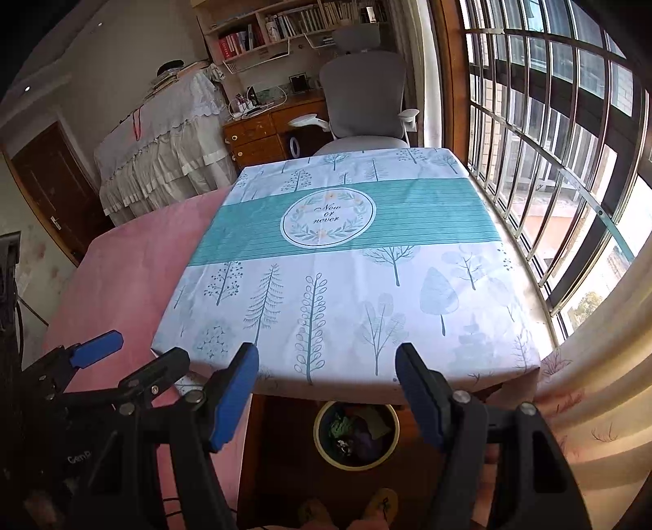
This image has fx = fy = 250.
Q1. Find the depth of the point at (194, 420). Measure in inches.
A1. 3 inches.

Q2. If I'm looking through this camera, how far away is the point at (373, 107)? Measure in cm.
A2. The camera is 105 centimeters from the point at (373, 107).

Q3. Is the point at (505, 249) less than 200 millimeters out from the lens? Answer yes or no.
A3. No.

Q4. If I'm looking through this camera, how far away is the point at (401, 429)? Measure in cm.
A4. I'd estimate 76 centimeters.

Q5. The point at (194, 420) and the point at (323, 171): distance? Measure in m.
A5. They're about 0.67 meters apart.

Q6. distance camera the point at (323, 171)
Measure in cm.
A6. 64 centimeters.

